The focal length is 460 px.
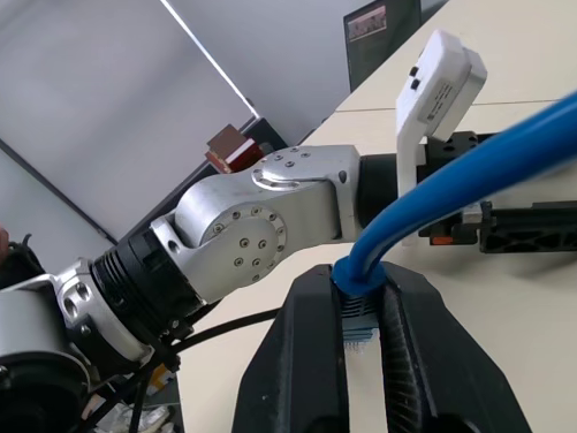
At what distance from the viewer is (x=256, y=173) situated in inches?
10.46

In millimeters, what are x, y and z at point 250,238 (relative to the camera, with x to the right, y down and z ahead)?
(-20, 13, 247)

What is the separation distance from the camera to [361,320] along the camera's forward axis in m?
0.091

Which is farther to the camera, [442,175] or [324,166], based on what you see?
[324,166]

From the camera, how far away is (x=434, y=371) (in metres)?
0.061

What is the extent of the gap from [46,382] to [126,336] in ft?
0.141

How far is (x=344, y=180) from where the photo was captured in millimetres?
259

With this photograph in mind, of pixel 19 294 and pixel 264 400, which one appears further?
pixel 19 294

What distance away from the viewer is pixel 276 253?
0.261 m

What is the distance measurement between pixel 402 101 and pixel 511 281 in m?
0.124

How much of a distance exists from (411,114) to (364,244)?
0.163m

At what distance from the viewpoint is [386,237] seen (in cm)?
6.8

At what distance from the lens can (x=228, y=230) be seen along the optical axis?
240 mm

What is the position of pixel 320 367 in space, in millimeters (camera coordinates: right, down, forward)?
(5, 21, 62)

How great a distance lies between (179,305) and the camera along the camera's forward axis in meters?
0.254

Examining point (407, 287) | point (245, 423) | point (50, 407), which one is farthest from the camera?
point (50, 407)

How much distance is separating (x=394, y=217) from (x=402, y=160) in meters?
0.177

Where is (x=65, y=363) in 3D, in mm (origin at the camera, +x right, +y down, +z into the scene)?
(-115, 76, 234)

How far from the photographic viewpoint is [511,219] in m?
0.233

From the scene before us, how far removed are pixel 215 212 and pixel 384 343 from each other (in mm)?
168

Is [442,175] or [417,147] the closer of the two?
[442,175]

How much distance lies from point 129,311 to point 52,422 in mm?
67

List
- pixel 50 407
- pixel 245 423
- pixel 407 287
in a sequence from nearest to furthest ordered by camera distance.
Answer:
1. pixel 245 423
2. pixel 407 287
3. pixel 50 407
